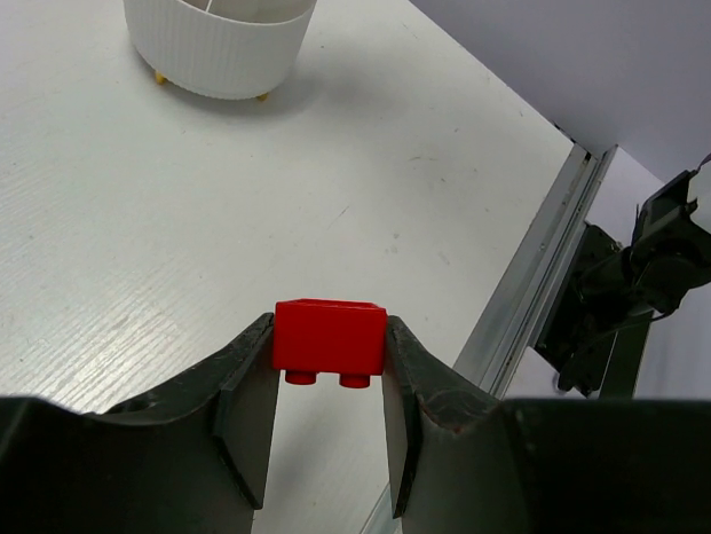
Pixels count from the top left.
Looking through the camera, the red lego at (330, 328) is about 0.13 metres away.
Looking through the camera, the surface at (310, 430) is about 0.31 metres away.
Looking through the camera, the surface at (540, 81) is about 0.63 metres away.
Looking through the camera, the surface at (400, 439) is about 0.09 metres away.
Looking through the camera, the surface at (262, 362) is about 0.11 metres away.
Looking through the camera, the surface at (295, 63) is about 0.46 metres away.
